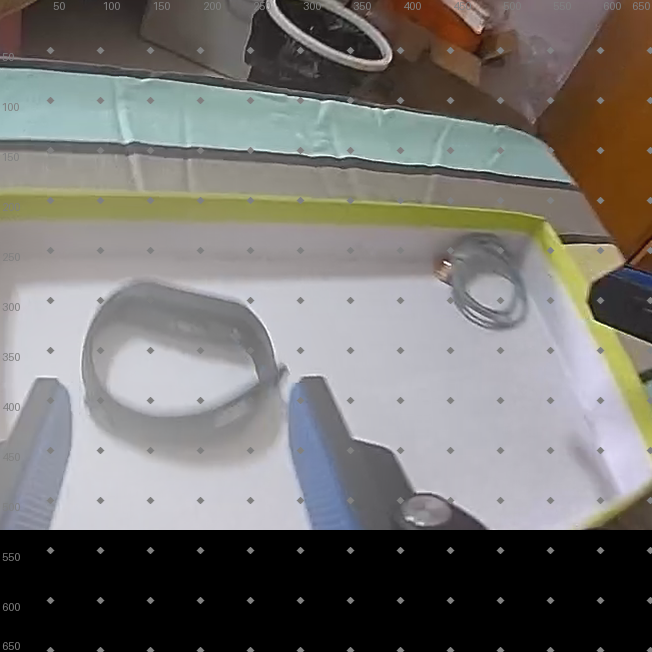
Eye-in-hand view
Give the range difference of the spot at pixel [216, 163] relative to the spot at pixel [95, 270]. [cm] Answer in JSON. {"result_cm": 7}
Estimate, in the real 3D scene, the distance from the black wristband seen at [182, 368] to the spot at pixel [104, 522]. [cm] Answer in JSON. {"result_cm": 6}
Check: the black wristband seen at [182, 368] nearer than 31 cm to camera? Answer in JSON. {"result": true}
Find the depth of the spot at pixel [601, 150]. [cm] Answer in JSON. {"result_cm": 121}
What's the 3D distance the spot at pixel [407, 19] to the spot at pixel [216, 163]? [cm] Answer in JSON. {"result_cm": 119}
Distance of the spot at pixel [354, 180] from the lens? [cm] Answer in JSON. {"result_cm": 32}
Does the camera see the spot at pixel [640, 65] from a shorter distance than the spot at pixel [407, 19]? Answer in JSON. {"result": true}
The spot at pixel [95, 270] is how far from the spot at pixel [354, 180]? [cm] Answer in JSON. {"result_cm": 16}
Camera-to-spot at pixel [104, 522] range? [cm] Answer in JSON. {"result_cm": 16}
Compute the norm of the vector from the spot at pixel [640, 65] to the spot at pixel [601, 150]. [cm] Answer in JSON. {"result_cm": 21}
